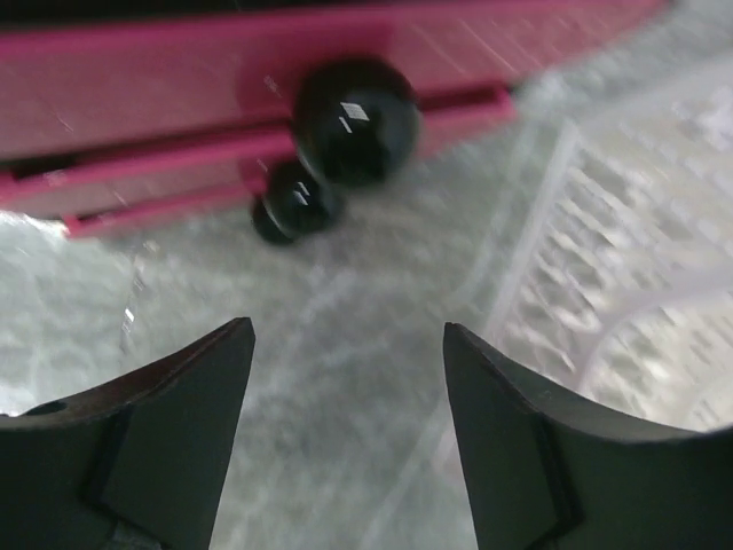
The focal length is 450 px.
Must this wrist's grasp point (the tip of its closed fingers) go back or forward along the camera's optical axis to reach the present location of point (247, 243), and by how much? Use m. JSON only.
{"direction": "forward", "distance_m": 0.094}

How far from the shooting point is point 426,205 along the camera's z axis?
0.280m

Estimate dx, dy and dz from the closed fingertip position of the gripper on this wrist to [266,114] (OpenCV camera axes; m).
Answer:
(-0.020, -0.060, -0.034)

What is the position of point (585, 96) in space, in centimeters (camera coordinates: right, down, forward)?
(16.1, -13.2, 32.3)

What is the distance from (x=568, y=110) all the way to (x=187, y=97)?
0.300 m

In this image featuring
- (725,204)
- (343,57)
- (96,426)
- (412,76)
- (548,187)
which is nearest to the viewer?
(96,426)

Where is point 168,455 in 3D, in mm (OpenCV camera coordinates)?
(-39, 35, 88)

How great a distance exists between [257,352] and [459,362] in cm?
14.9

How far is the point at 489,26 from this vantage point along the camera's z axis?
0.324 feet

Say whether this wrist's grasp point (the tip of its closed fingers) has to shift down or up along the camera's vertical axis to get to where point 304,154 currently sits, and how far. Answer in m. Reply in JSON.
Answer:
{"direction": "up", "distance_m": 0.046}

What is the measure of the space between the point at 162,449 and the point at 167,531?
0.017 meters

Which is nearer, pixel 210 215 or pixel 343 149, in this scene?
pixel 343 149

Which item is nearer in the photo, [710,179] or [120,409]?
[120,409]

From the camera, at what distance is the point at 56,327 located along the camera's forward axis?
212mm

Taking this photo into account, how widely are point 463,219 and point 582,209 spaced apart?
0.098 metres

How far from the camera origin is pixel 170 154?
12.1 centimetres

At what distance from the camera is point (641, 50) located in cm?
34.3

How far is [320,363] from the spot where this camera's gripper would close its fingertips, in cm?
11.4

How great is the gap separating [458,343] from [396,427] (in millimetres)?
166

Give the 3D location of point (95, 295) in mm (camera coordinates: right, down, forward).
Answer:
(-132, 8, 218)

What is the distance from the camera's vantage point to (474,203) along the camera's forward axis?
29.2 cm

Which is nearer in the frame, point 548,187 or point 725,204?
point 725,204

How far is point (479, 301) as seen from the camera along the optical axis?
0.293 meters

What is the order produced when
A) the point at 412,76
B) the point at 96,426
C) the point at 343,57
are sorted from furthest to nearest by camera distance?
the point at 412,76, the point at 343,57, the point at 96,426

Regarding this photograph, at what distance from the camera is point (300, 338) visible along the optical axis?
25.3 centimetres

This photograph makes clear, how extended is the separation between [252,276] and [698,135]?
0.239 metres

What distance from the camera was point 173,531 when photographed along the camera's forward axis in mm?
91
